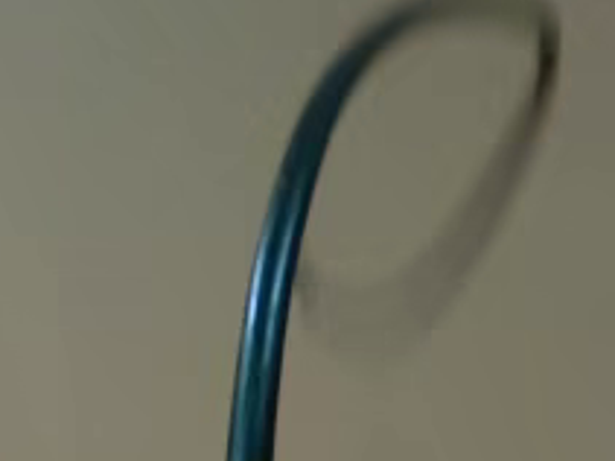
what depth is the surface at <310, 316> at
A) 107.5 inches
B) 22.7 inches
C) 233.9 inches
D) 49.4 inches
B
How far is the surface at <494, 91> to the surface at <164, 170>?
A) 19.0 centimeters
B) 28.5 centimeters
A
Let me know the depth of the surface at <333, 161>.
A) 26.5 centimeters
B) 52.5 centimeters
B
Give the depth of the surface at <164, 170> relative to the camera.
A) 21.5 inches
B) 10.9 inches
A
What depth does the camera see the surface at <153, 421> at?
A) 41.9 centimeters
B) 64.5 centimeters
B
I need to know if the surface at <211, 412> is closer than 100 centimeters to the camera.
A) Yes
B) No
A
